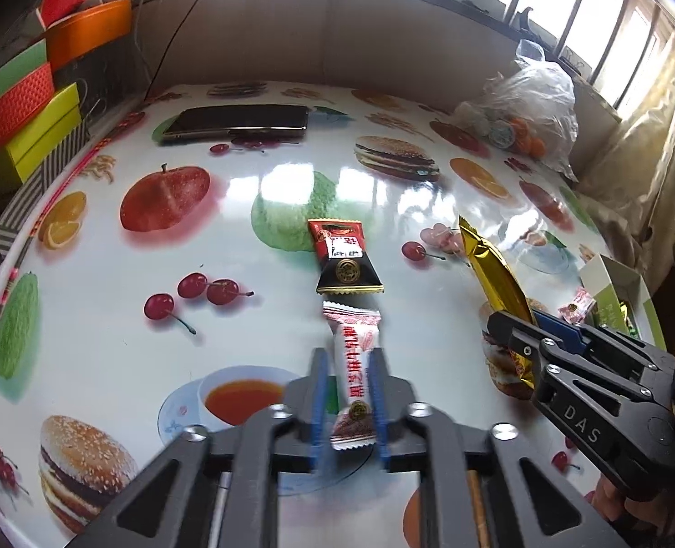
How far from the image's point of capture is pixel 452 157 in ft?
0.984

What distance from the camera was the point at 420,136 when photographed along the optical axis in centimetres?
31.6

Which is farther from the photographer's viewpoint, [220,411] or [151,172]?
[151,172]

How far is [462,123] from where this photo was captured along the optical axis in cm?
36.8

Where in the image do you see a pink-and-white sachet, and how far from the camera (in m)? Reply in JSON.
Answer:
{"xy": [354, 372], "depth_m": 0.117}

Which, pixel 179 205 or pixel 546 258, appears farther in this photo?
pixel 546 258

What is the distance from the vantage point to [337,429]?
0.348ft

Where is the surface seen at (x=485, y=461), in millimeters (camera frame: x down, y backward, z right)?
(54, -58, 42)

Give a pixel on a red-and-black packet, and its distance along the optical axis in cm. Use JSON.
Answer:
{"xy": [342, 258], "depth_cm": 16.2}

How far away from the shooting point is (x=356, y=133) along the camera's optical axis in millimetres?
288

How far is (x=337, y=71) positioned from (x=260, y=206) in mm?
353

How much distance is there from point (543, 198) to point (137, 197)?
1.546 feet

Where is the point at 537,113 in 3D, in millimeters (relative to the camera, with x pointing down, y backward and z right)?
(-254, -296, 305)

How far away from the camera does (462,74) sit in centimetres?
37.7

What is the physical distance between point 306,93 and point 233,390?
0.388m

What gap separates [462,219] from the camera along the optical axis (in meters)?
0.181

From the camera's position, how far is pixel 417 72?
1.257ft

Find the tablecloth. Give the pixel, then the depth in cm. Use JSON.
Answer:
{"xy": [119, 263], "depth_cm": 15.1}

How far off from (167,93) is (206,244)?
0.373 meters

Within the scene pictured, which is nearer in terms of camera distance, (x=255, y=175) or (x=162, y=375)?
(x=162, y=375)
